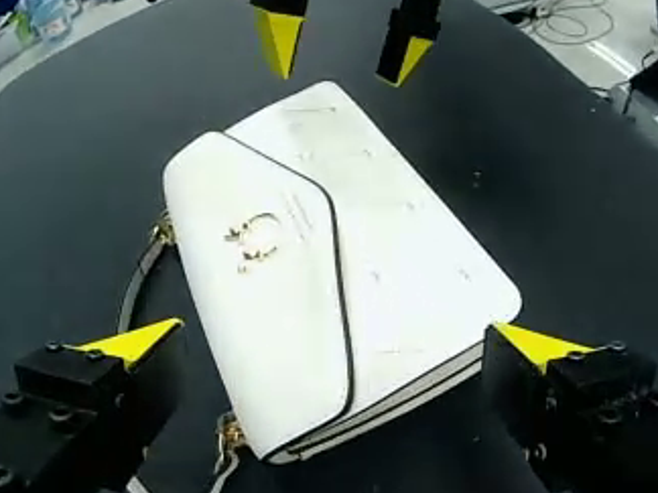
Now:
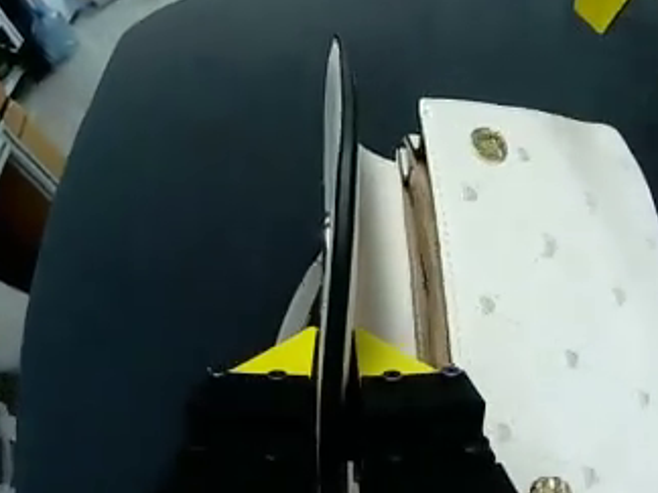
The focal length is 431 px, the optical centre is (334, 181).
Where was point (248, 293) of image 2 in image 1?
[77, 309]
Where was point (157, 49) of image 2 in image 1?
[23, 106]
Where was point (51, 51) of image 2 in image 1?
out of view
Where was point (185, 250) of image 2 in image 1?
[33, 279]
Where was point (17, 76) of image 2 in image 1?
out of view
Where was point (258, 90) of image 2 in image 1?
[96, 135]
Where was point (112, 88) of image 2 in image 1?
out of view
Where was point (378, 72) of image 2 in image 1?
[193, 108]
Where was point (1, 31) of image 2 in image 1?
out of view
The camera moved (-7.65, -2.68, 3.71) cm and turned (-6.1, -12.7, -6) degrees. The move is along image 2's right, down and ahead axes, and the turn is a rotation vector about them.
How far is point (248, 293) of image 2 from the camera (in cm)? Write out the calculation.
In image 1: (77, 309)
Lens distortion: too large to triangulate
Depth by eye ≈ 27.4 cm
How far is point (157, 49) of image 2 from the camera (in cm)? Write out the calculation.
In image 1: (23, 106)
Lens distortion: too large to triangulate
Depth by eye ≈ 54.4 cm
